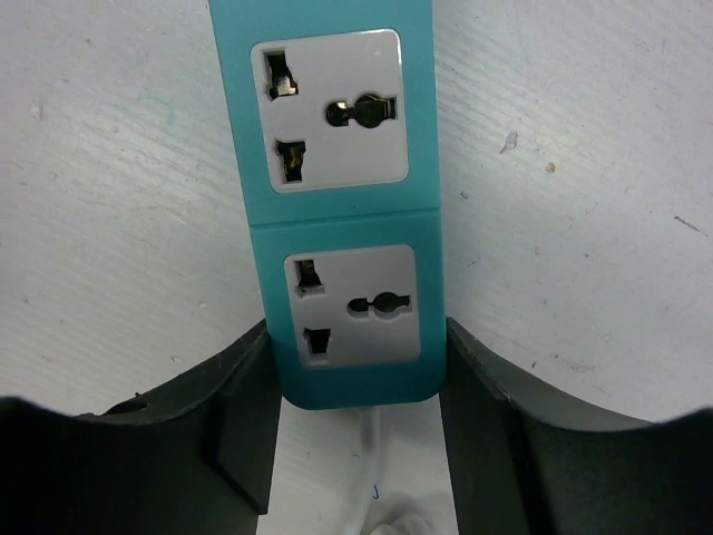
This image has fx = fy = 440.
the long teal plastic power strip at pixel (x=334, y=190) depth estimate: 0.11 m
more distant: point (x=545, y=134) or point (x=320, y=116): Point (x=545, y=134)
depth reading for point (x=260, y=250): 0.11 m
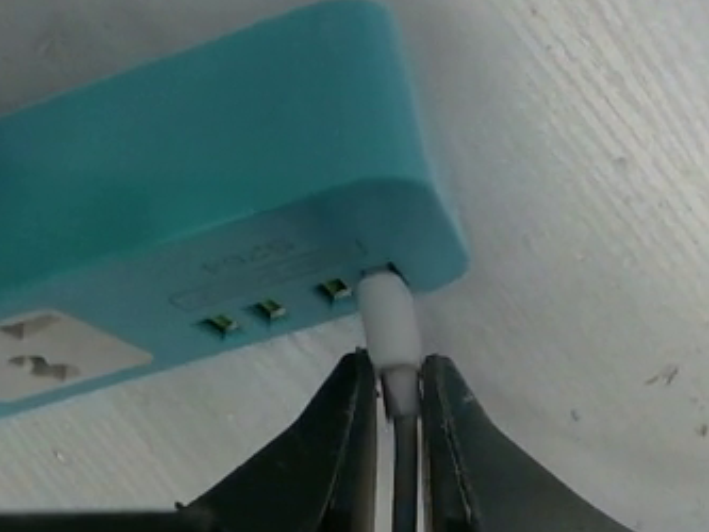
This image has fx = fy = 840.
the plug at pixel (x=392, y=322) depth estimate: 0.13 m
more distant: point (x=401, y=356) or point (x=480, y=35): Point (x=480, y=35)
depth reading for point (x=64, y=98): 0.13 m
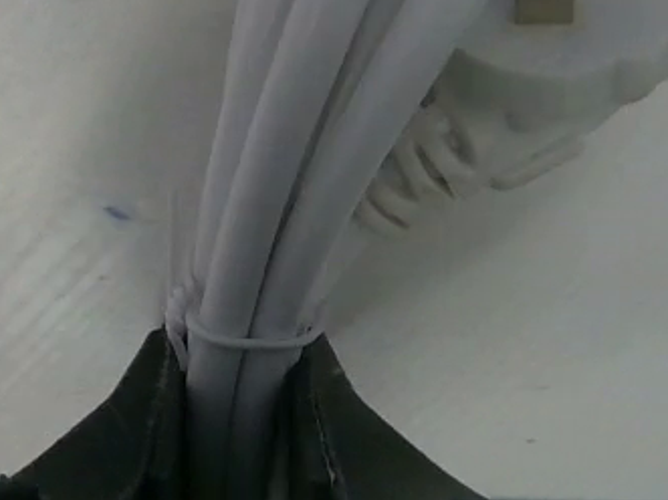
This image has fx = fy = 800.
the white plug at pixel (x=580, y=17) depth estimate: 0.10 m
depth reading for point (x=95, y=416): 0.10 m
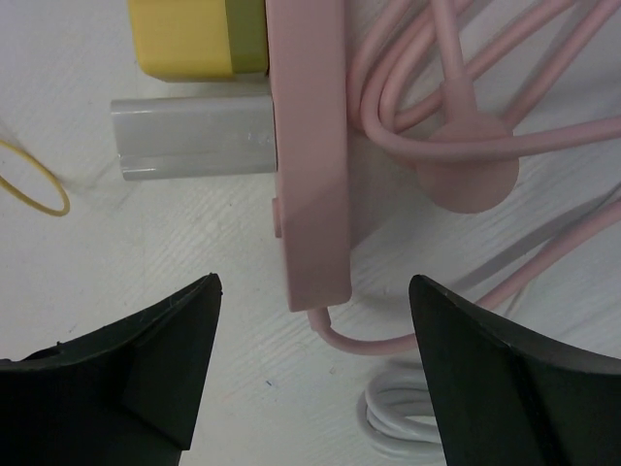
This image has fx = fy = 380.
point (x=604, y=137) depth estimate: 0.11 m
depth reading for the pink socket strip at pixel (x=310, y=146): 0.14 m
